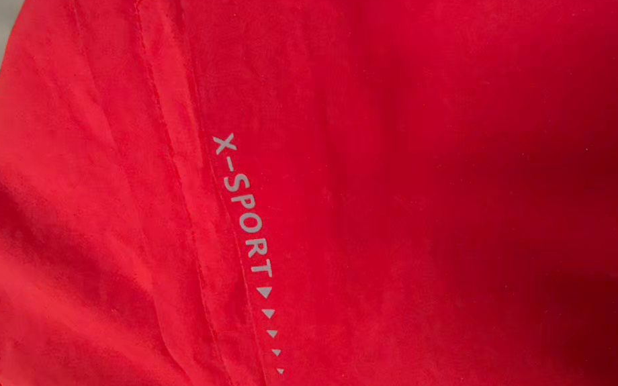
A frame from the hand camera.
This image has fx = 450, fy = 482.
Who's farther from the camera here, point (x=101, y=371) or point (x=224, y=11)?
point (x=101, y=371)
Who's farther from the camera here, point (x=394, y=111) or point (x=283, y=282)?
point (x=283, y=282)
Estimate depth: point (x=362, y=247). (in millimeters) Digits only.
146
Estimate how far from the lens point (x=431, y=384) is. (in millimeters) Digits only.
142
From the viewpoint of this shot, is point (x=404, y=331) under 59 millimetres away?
nope
